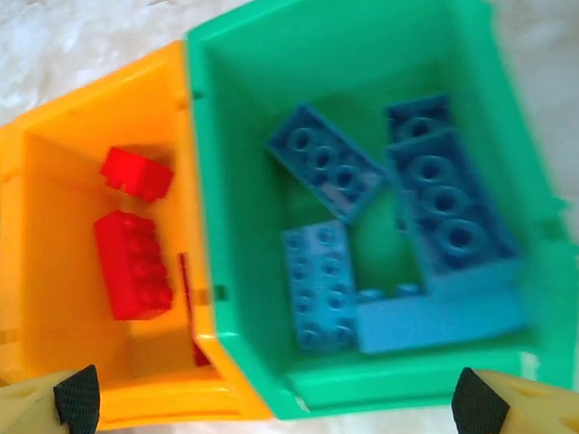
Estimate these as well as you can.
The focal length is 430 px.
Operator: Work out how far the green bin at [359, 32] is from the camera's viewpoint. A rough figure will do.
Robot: It's roughly 20 centimetres from the lens.
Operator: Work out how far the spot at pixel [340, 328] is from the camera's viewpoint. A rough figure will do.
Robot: It's roughly 20 centimetres from the lens.
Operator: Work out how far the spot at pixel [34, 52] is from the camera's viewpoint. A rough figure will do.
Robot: It's roughly 38 centimetres from the lens.
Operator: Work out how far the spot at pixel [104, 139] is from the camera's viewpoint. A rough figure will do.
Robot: It's roughly 26 centimetres from the lens.
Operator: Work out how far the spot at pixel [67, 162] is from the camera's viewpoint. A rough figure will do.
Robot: It's roughly 26 centimetres from the lens.
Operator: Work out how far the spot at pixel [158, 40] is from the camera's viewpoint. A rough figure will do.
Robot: It's roughly 32 centimetres from the lens.
